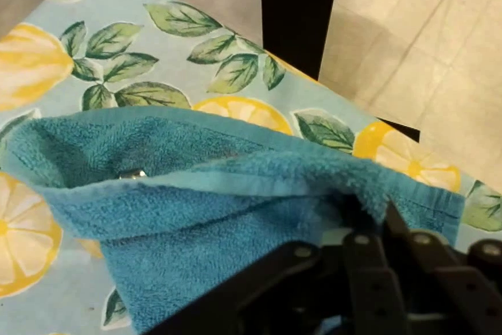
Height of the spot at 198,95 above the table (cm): 0
